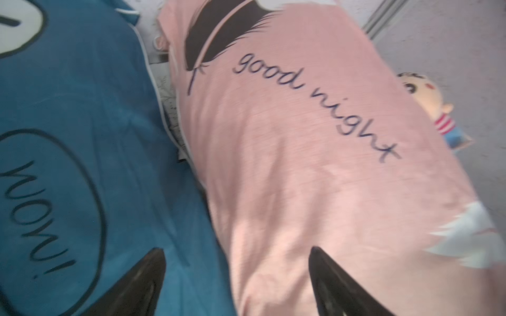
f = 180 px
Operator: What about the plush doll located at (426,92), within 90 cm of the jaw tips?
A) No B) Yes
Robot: B
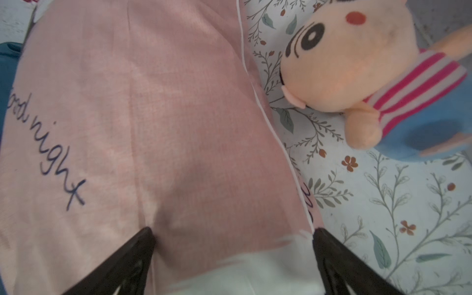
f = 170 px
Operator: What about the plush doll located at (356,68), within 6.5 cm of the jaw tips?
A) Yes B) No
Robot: B
